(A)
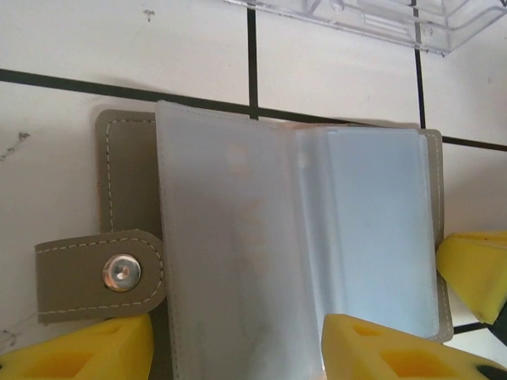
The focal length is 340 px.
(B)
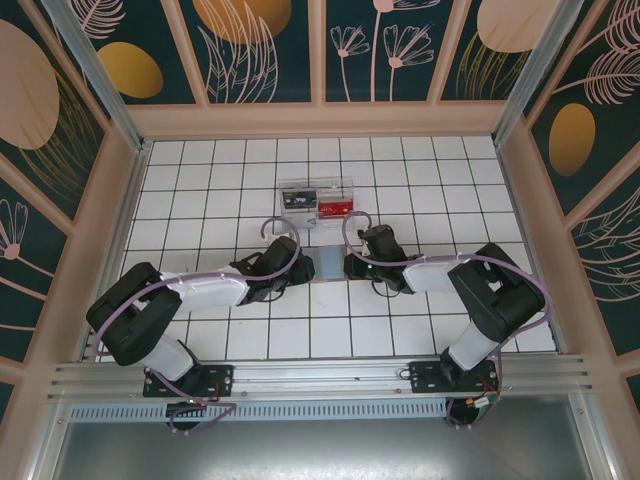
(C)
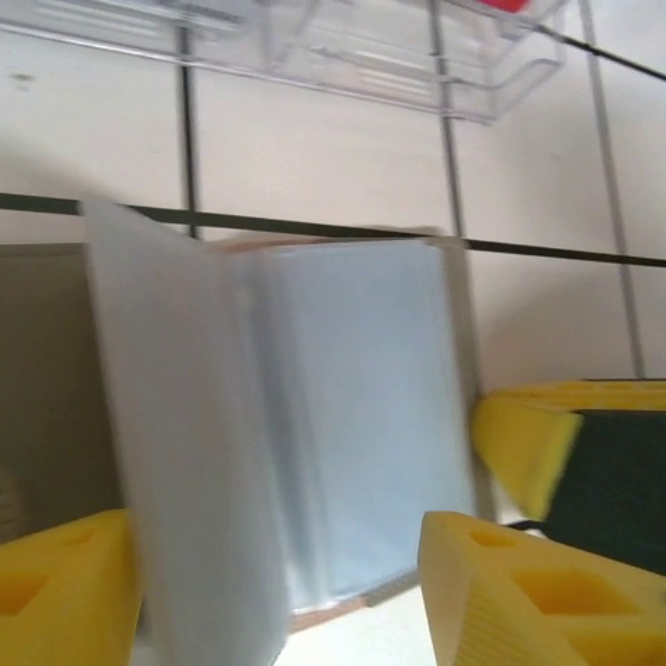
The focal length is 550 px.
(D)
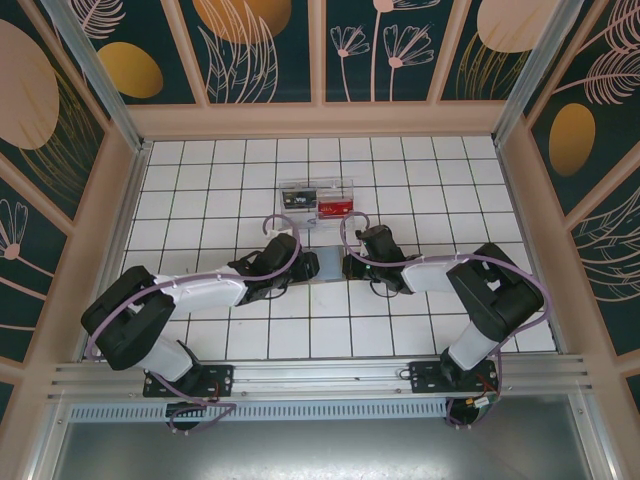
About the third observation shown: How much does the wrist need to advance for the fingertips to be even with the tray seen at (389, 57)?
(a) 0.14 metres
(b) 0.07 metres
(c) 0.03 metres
a
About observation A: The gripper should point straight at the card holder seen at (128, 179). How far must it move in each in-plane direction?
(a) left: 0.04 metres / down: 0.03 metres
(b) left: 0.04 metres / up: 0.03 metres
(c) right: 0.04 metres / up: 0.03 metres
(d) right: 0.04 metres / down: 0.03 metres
b
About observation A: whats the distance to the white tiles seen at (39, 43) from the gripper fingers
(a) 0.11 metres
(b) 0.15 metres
a
